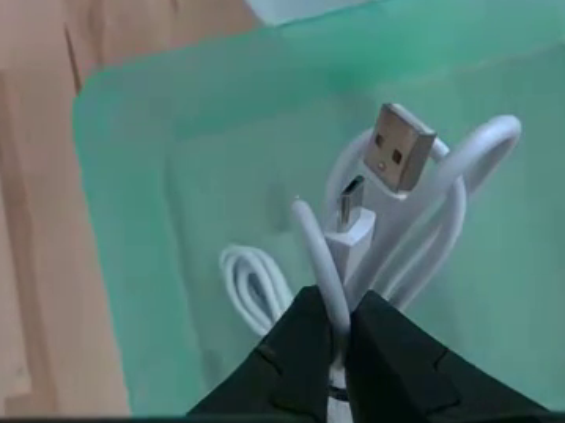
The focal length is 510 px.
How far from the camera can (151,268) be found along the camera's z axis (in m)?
0.233

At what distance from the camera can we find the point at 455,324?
0.718 feet

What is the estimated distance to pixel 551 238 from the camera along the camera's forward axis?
0.222m

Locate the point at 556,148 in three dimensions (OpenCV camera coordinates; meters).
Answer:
(0.124, -0.028, 0.228)

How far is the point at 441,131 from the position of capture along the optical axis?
0.765 ft

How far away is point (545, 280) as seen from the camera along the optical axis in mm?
219

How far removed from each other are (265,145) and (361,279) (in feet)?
0.473

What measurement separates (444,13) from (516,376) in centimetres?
15.3

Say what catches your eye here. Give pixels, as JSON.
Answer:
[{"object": "white USB cable", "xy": [417, 206]}]

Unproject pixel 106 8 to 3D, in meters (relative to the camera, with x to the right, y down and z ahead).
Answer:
(-0.086, -0.100, 0.257)

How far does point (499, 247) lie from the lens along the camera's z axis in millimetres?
223

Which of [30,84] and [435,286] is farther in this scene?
[30,84]

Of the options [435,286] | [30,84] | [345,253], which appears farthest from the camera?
[30,84]

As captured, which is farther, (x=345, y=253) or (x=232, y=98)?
(x=232, y=98)

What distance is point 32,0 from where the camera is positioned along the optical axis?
0.261 metres

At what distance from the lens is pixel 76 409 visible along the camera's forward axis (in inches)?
8.87

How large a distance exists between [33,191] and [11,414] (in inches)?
3.98

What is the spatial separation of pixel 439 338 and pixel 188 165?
13.7 cm
